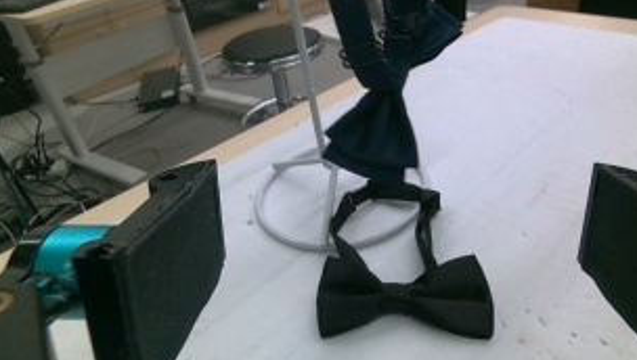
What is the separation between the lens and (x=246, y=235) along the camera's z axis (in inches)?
13.47

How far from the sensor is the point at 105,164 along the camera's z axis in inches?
66.06

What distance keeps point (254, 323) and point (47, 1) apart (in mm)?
1300

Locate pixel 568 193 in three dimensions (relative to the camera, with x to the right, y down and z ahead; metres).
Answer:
(0.183, 0.010, 0.318)

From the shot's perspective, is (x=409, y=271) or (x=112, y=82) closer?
(x=409, y=271)

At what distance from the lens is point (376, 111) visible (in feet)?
0.80

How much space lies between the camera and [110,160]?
169.4 cm

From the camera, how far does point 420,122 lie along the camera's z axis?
0.43 metres

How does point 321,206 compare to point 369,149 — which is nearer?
point 369,149

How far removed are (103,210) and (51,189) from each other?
1456 millimetres

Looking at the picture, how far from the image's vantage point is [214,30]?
268.4 centimetres

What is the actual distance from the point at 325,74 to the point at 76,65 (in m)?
1.03

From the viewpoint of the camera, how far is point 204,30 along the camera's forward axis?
104.31 inches

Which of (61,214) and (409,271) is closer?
(409,271)

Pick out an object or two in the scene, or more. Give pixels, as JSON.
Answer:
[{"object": "bow tie", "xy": [405, 296]}]

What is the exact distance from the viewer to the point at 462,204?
32.9 cm

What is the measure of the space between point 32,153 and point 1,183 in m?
0.44

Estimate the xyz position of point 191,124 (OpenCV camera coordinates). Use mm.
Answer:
(-534, -238, 1979)
